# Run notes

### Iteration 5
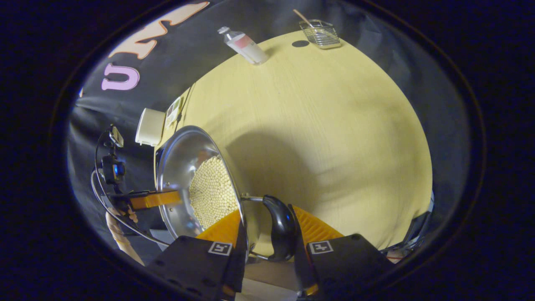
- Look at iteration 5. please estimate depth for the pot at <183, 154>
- about 235 millimeters

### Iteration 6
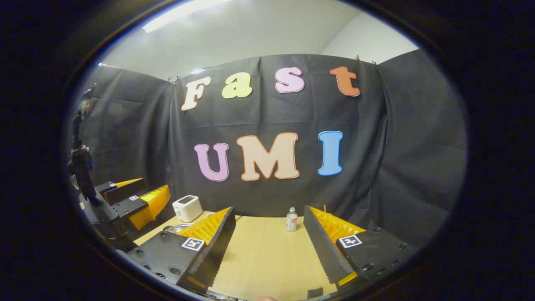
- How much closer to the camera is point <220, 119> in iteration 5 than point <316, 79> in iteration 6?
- 341 millimeters
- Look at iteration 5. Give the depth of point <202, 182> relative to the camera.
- about 240 millimeters
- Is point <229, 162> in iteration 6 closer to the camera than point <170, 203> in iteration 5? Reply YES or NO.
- NO
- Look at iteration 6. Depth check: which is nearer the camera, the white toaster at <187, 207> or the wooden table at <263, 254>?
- the wooden table
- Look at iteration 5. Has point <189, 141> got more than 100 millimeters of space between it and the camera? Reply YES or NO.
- YES
